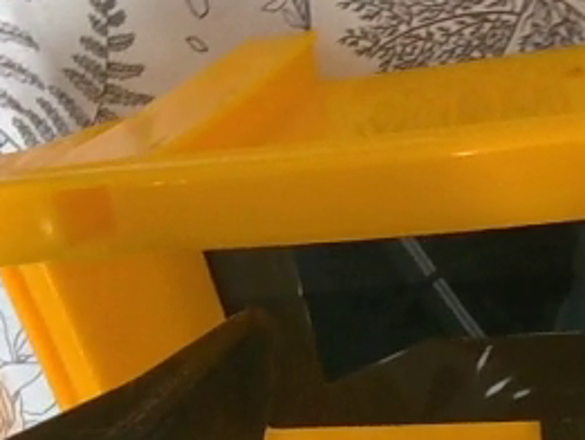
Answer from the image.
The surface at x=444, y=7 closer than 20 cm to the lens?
Yes
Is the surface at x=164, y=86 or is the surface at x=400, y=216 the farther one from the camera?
The surface at x=164, y=86
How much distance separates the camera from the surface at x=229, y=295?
About 19.6 cm
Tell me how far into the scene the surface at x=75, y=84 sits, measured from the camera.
About 18.8 cm
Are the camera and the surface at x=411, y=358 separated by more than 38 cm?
No
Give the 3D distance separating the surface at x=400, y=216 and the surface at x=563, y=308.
About 9.3 cm
